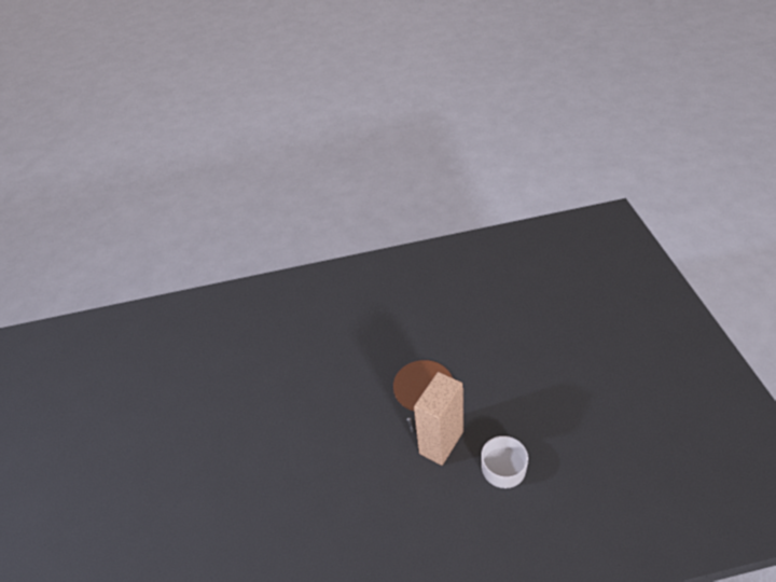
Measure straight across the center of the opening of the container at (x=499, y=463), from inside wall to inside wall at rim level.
56 mm
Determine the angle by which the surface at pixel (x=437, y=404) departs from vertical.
90°
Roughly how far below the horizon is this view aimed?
47°
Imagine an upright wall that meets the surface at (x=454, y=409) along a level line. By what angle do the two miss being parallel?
0°
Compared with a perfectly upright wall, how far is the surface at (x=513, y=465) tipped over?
90°
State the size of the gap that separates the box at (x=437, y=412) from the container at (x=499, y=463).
43 mm
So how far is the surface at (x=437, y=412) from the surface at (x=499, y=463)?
143 mm
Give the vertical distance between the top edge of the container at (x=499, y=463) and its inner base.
28 mm
